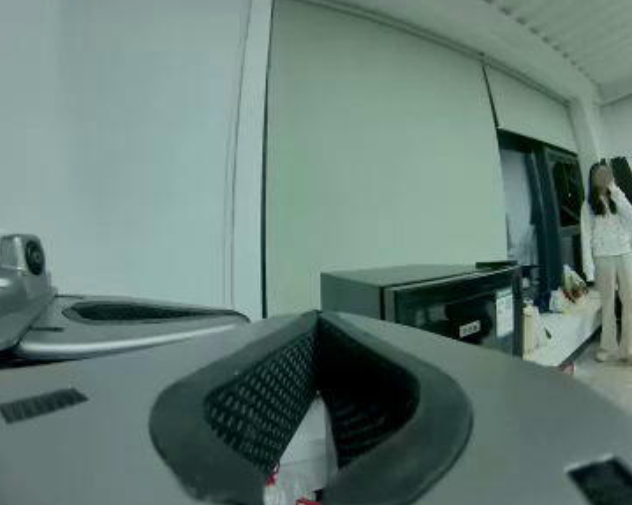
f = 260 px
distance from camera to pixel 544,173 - 2.07 meters
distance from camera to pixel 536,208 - 2.19 meters
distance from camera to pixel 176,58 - 0.83 meters
